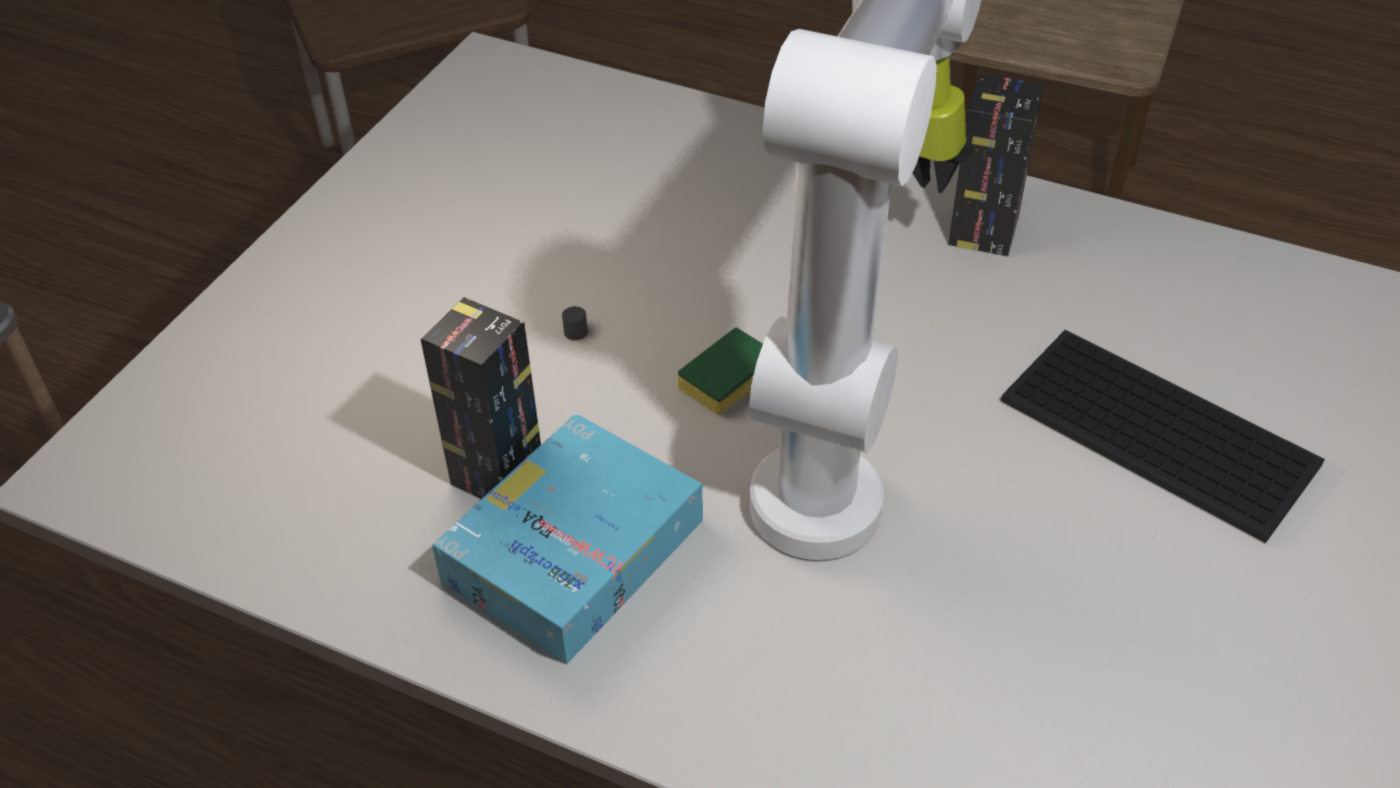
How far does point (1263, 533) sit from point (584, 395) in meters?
0.703

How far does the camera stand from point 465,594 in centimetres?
138.9

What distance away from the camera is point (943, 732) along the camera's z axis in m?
1.287

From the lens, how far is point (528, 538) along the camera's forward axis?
1.369 meters

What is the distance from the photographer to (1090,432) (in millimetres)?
1511

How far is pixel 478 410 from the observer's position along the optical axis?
53.92 inches

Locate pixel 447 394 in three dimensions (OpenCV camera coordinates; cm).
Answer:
(-23.8, 0.0, 138.0)

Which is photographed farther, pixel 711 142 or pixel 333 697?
pixel 333 697

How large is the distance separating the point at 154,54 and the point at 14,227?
0.678 metres

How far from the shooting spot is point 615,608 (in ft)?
4.508

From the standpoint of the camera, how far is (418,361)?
63.66 inches

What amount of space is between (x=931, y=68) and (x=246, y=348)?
0.880m

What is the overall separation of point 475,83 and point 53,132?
186.2 cm

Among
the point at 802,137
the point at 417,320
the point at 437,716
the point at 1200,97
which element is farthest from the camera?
the point at 1200,97

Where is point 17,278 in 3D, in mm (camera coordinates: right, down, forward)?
(-1421, -241, 3046)

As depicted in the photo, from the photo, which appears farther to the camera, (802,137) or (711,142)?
(711,142)

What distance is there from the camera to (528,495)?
140.6cm

